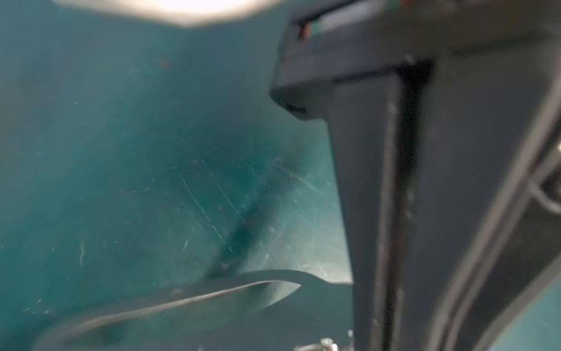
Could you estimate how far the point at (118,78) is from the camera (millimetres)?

197 mm

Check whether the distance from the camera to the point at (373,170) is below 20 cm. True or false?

true

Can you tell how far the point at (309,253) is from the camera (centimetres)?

19.9 cm

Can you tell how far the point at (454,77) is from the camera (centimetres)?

7.8 cm

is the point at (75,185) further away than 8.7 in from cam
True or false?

false

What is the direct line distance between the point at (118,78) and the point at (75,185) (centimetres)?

6.2 cm

